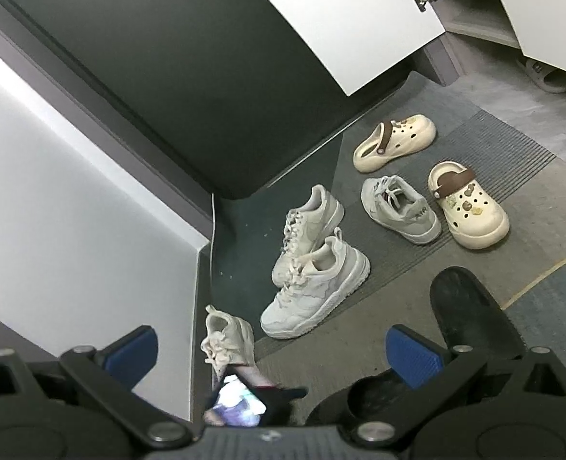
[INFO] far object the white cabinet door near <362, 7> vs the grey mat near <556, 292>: The white cabinet door
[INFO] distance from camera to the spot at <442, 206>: 688 millimetres
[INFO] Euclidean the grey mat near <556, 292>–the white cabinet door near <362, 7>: 849 millimetres
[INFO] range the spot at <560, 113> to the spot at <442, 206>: 428 millimetres
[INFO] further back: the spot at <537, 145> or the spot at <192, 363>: The spot at <192, 363>
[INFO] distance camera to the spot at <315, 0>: 834 millimetres
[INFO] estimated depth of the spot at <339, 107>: 1216 millimetres
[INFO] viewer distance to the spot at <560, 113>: 650 millimetres
